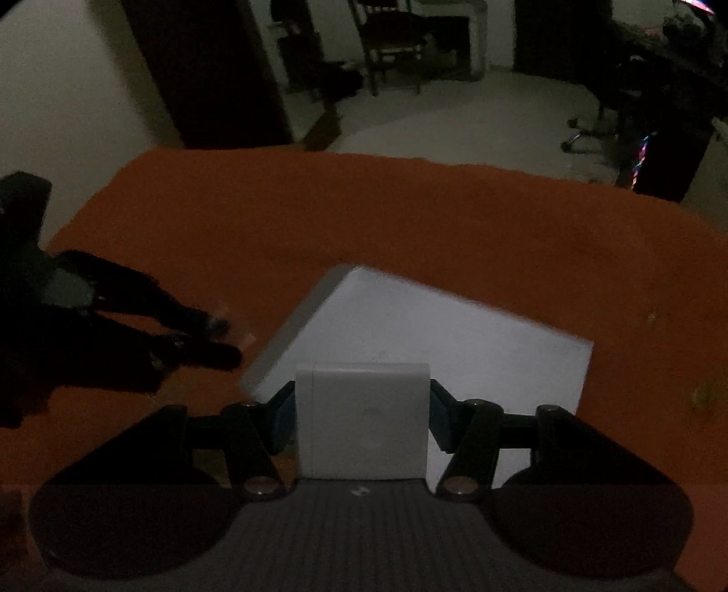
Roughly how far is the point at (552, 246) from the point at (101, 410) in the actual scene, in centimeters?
Around 81.1 centimeters.
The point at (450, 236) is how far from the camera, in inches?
About 20.7 inches.
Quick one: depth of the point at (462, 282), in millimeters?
Estimated at 469 millimeters.
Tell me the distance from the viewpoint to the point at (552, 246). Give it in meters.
Somewhere near 0.475 meters.
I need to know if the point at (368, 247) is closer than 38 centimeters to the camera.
No
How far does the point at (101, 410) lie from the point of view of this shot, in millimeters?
Estimated at 447 millimeters.
